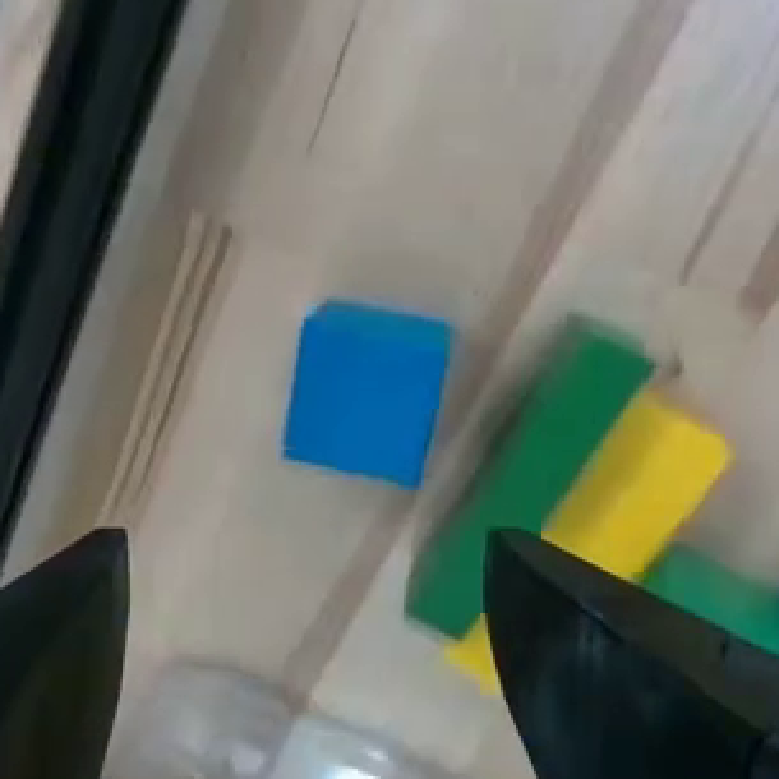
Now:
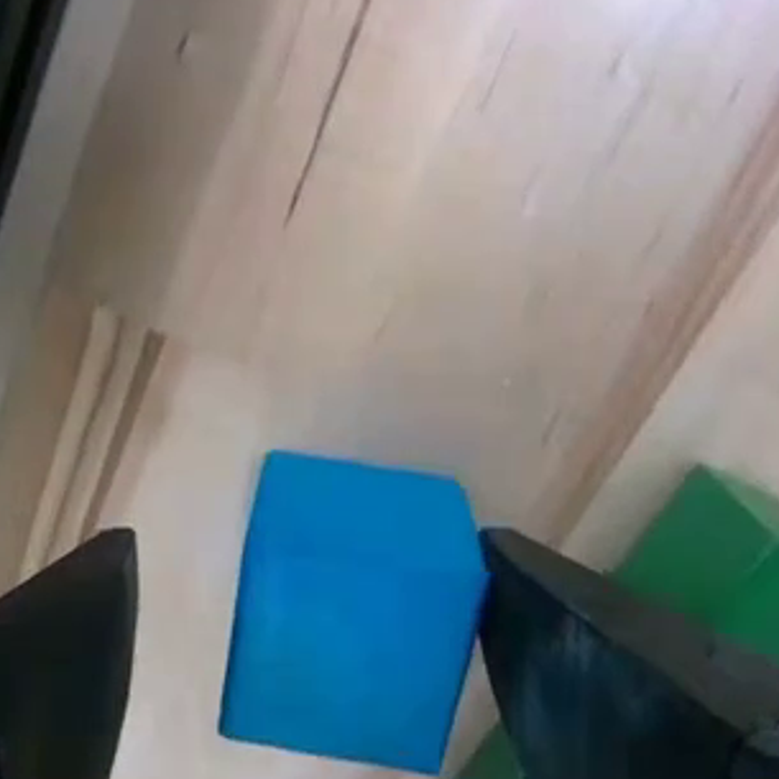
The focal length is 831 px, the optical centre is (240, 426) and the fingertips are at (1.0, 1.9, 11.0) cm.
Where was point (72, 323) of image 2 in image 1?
[177, 224]
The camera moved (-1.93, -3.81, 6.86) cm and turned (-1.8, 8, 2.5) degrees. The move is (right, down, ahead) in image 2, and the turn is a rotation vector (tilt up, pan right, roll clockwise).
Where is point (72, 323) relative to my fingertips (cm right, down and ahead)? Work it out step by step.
Match in image 1: (177, 224)
Lens distortion: small
Without the rotation = (177, 224) rotated by (1.8, -8, -2.5) degrees = (48, 197)
Parallax in y = 197 - 323 = -126 px
Pixels from centre = 197 - 426 = -229 px
Depth = (focal length * move down - pixels from centre * move ahead) / parallax = (831 * (-3.81) - (-229) * 6.86) / (-126) = (-3166.11 - (-1570.94)) / (-126) = -1595.17 / (-126) = 12.7 cm
Right of the camera = (x - centre x) * depth / focal length = (72 - 240) * 12.7 / 831 = -2.6 cm
Down from the camera = (y - centre y) * depth / focal length = (323 - 426) * 12.7 / 831 = -1.6 cm
Offset = (right, down, depth) - fingertips = (-2.6, -1.6, 12.7) - (1.0, 1.9, 11.0) = (-3.6, -3.5, 1.7) cm
Between the fingers? no
